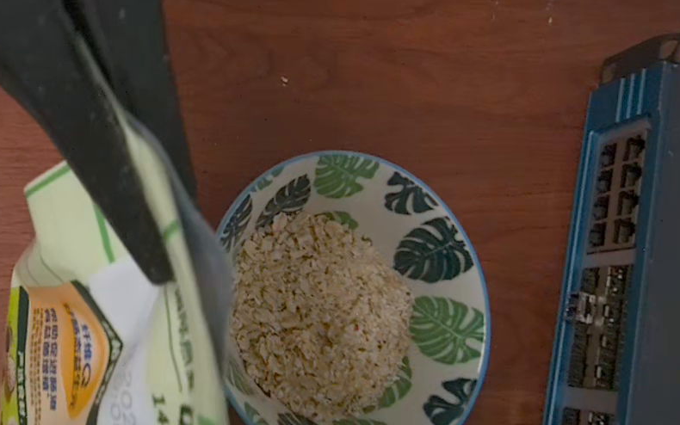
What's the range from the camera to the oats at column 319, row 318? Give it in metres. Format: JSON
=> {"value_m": 0.274}
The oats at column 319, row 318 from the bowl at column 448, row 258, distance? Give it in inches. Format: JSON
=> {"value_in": 2.4}
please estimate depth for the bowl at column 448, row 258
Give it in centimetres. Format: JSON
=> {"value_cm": 28.3}
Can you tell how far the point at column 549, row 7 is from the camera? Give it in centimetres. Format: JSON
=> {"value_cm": 40.6}
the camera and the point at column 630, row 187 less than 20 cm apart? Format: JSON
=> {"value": false}
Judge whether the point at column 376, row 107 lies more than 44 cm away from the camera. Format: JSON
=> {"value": false}
